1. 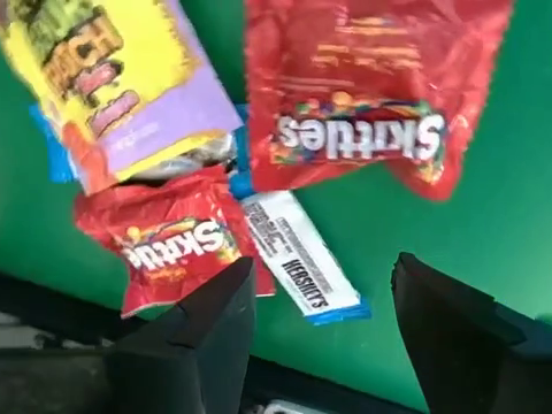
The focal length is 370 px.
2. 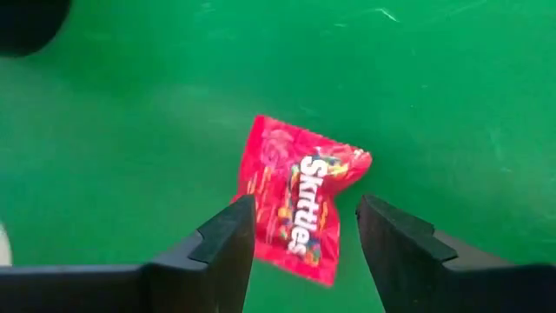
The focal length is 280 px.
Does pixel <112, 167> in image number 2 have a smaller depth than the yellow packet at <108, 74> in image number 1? No.
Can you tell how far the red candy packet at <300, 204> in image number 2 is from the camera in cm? Roughly 15.2cm.
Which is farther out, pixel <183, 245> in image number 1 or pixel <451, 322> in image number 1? Pixel <183, 245> in image number 1.
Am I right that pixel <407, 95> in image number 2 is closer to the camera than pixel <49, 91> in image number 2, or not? Yes.
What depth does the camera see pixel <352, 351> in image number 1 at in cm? Roughly 20.0cm.
